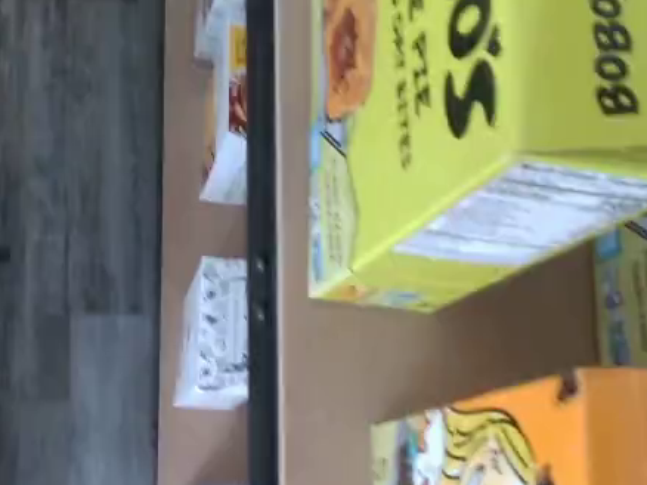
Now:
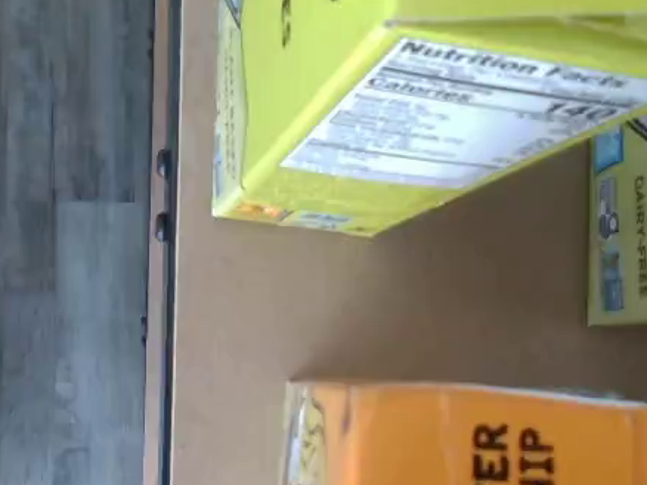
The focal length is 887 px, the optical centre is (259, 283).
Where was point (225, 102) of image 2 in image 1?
[327, 210]
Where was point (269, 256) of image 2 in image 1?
[354, 329]
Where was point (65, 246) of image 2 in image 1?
[78, 357]
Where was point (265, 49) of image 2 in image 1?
[379, 171]
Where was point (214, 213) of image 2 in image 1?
[311, 295]
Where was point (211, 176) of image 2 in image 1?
[307, 267]
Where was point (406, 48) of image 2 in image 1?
[521, 166]
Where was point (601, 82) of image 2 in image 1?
[636, 186]
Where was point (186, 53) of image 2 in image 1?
[284, 176]
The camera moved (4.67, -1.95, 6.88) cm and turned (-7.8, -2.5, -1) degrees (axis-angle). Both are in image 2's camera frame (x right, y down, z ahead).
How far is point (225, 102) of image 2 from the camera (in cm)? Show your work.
Same point in image 1: (327, 210)
Lens distortion: small
With the camera's turn undone = (327, 210) rotated by (7.8, 2.5, 1) degrees = (370, 87)
Parallax in x = 370 - 225 = 145 px
Pixels from centre = 370 - 259 = 111 px
Depth = (focal length * move right - pixels from centre * move ahead) / parallax = (887 * 4.67 - 111 * 6.88) / 145 = (4142.29 - 763.68) / 145 = 3378.61 / 145 = 23.3 cm
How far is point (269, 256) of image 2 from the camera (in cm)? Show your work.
Same point in image 1: (354, 329)
Lens distortion: small
With the camera's turn undone = (354, 329) rotated by (7.8, 2.5, 1) degrees = (394, 210)
Parallax in x = 394 - 269 = 125 px
Pixels from centre = 394 - 259 = 135 px
Depth = (focal length * move right - pixels from centre * move ahead) / parallax = (887 * 4.67 - 135 * 6.88) / 125 = (4142.29 - 928.8) / 125 = 3213.49 / 125 = 25.7 cm
